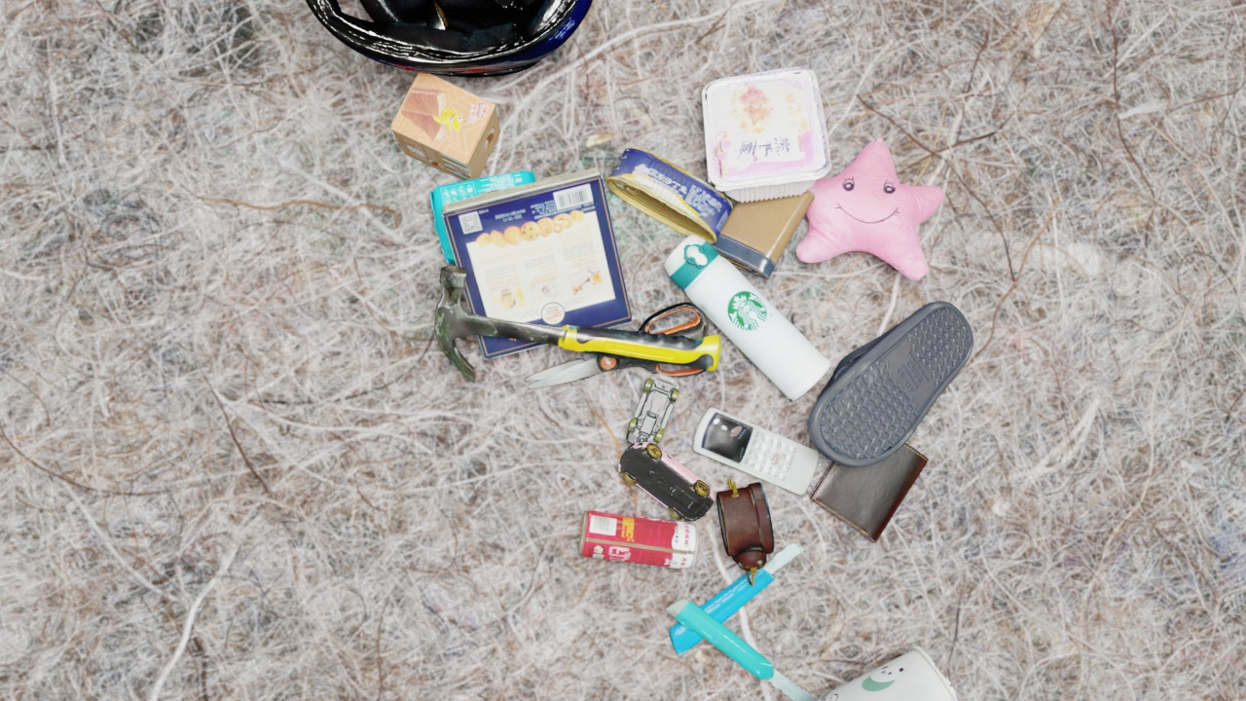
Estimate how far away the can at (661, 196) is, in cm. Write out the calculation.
Edges: (616, 164), (723, 225)
True size across the view ≈ 14.5 cm
Size in the image = sqrt((723 - 616)^2 + (225 - 164)^2) = 123 px
Focal length ≈ 890 px
Distance from the camera = focal length * true size / size in the image = 890 * 14.5 / 123 = 104.9 cm
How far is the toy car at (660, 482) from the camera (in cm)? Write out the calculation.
Edges: (624, 450), (707, 512)
True size across the view ≈ 12.1 cm
Size in the image = sqrt((707 - 624)^2 + (512 - 450)^2) = 104 px
Distance from the camera = focal length * true size / size in the image = 890 * 12.1 / 104 = 103.5 cm
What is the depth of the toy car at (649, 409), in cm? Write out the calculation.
Edges: (666, 376), (641, 442)
True size across the view ≈ 8.4 cm
Size in the image = sqrt((666 - 641)^2 + (442 - 376)^2) = 71 px
Distance from the camera = focal length * true size / size in the image = 890 * 8.4 / 71 = 105.3 cm
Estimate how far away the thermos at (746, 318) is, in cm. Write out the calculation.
Edges: (676, 247), (814, 386)
True size across the view ≈ 23.0 cm
Size in the image = sqrt((814 - 676)^2 + (386 - 247)^2) = 196 px
Distance from the camera = focal length * true size / size in the image = 890 * 23.0 / 196 = 104.4 cm
